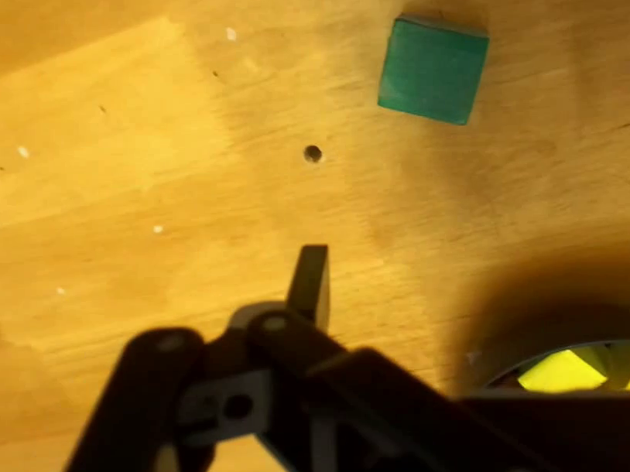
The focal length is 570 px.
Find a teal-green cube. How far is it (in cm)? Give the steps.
Pixel: (436, 50)
Endpoints: (385, 57), (479, 80)
Apparent size = sqrt((479 - 385)^2 + (80 - 57)^2) = 97 px
Physical size ≈ 3.9 cm
Depth = focal length * physical size / apparent size = 570 * 3.9 / 97 = 22.9 cm
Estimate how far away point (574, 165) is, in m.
0.27
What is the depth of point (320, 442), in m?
0.10
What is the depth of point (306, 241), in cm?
30.8
